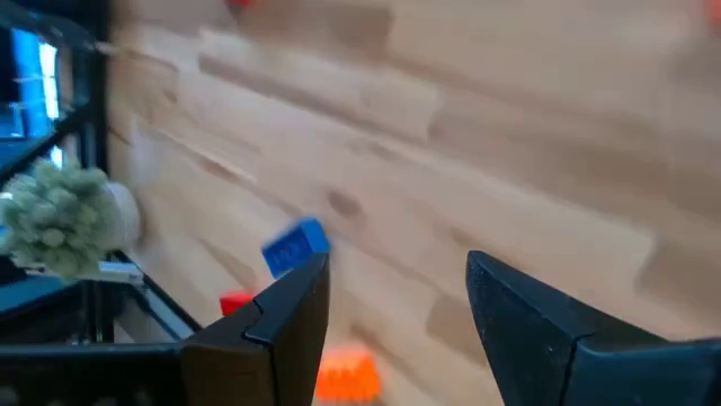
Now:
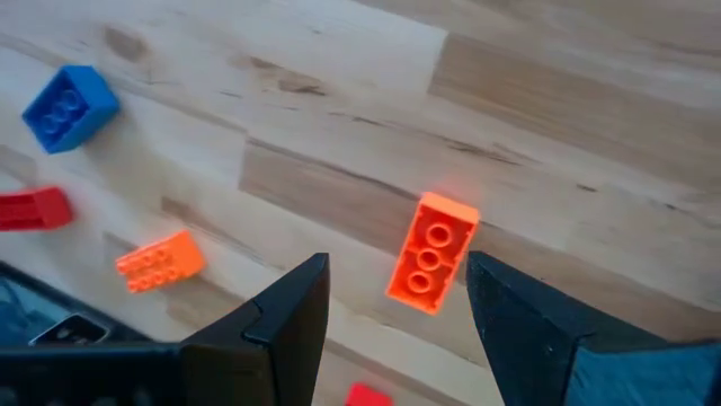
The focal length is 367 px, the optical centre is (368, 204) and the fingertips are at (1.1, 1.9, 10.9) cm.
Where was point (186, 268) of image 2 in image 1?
[368, 392]
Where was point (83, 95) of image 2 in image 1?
[309, 242]
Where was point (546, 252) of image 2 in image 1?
out of view
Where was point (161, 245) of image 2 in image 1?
[348, 365]
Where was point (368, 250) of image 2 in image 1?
out of view
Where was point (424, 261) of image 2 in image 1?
out of view
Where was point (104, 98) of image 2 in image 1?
[321, 243]
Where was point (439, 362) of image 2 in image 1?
out of view
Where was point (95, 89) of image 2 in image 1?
[316, 236]
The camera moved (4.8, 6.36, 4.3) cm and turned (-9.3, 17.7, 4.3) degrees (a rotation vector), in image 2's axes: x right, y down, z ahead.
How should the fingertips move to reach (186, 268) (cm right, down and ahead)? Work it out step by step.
Match in image 1: (368, 392)
Lens distortion: small
With the camera's turn undone = (368, 392) rotated by (9.3, -17.7, -4.3) degrees = (267, 331)
Parallax in x = 267 - 186 = 81 px
Pixels from centre = 267 - 368 = -101 px
Depth = (focal length × move right - pixels from centre × move ahead) / parallax = (367 × 4.8 - (-101) × 4.3) / 81 = (1761.6 - (-434.3)) / 81 = 2195.9 / 81 = 27.1 cm
Right of the camera = (x - centre x) × depth / focal length = (186 - 368) × 27.1 / 367 = -13.4 cm
Down from the camera = (y - centre y) × depth / focal length = (268 - 204) × 27.1 / 367 = 4.7 cm
From the fingertips = (right, down, depth) - fingertips = (-13.4, 4.7, 27.1) - (1.1, 1.9, 10.9) = (-14.5, 2.8, 16.2) cm
Between the fingers? no
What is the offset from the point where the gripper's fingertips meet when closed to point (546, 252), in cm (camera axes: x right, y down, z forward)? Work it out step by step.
Match in image 1: out of view, so can't triangulate
Depth ≈ 21.0 cm
Right of the camera = (x - centre x) × depth / focal length = (546 - 368) × 21.0 / 367 = 10.2 cm
Down from the camera = (y - centre y) × depth / focal length = (252 - 204) × 21.0 / 367 = 2.7 cm
From the fingertips = (right, down, depth) - fingertips = (10.2, 2.7, 21.0) - (1.1, 1.9, 10.9) = (9.1, 0.8, 10.1) cm
Between the fingers? no
